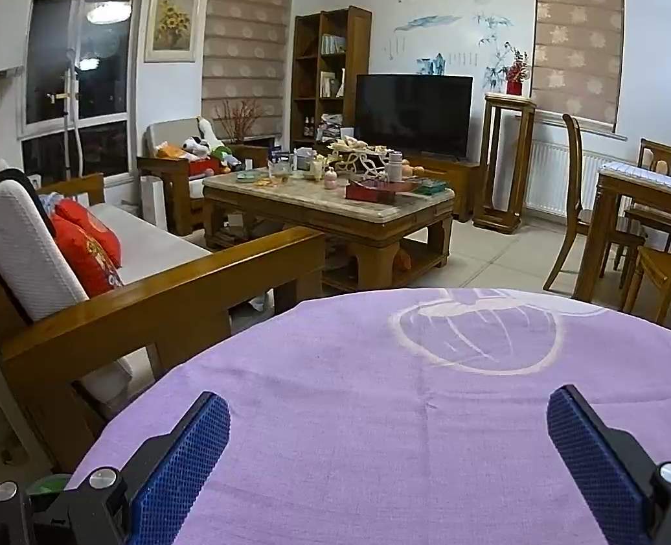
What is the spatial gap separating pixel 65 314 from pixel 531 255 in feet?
8.967

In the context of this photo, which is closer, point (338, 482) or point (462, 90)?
point (338, 482)

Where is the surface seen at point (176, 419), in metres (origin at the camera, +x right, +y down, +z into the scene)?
(-0.110, 0.097, 0.242)

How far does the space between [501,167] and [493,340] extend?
3320mm

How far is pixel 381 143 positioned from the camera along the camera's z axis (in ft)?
12.345

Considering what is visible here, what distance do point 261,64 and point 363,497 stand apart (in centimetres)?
450.8

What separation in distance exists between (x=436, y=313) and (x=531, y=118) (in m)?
3.184

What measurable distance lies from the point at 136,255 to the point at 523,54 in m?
3.440

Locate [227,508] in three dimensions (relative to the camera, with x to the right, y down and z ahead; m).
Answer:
(-0.062, 0.125, 0.184)

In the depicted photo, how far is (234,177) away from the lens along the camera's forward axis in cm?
253.3

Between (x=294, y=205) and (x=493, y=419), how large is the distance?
1824mm

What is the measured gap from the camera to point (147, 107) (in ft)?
10.369

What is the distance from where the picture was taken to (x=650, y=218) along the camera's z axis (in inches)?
83.51

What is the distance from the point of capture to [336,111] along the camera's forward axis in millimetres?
4165

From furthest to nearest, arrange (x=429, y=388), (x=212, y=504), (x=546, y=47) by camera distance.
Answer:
1. (x=546, y=47)
2. (x=429, y=388)
3. (x=212, y=504)

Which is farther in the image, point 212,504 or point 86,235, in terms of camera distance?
point 86,235

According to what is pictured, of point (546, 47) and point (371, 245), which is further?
point (546, 47)

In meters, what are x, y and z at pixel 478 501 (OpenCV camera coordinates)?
(0.075, 0.126, 0.184)

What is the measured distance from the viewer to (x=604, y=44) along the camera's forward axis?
2.439 m

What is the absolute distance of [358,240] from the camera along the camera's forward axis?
70.94 inches

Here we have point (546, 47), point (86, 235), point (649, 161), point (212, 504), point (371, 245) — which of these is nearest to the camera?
point (212, 504)

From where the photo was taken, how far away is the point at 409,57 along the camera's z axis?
368.3 centimetres

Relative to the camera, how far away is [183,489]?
0.276 ft
